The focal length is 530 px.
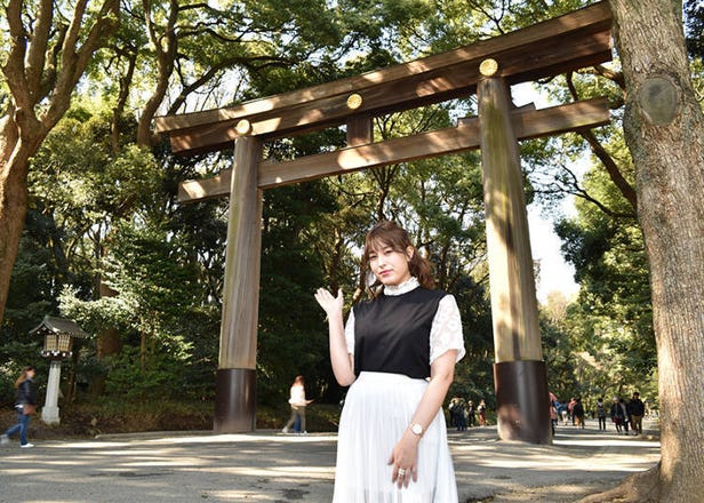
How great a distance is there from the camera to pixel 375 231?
217 cm

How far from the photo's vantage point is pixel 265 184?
10.5 m

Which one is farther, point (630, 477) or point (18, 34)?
point (18, 34)

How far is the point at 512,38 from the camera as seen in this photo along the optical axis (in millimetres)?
8523

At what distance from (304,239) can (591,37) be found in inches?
627

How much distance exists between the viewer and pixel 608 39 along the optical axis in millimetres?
8242

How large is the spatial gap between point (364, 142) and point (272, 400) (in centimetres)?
1049

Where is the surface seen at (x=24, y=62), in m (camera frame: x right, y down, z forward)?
(-6.99, -4.04, 11.36)

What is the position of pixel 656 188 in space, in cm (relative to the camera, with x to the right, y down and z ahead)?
(224, -47, 391)

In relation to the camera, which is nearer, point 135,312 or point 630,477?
point 630,477

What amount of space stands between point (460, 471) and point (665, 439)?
2.23 meters

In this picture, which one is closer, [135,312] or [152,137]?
[135,312]

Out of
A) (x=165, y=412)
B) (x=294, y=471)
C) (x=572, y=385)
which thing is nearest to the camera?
(x=294, y=471)

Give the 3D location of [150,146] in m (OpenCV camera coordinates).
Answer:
(-6.36, -3.30, 16.77)

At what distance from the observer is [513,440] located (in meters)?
7.25

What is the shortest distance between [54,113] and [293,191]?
7996 millimetres

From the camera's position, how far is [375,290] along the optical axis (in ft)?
7.52

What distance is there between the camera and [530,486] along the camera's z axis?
4762 mm

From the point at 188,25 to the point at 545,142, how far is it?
11.9 m

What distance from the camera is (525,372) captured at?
730 cm

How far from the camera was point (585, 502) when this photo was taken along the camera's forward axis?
3.85 metres

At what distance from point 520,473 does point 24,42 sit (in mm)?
12184

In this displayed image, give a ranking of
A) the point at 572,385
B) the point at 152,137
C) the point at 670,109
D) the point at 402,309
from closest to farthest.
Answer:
the point at 402,309, the point at 670,109, the point at 152,137, the point at 572,385
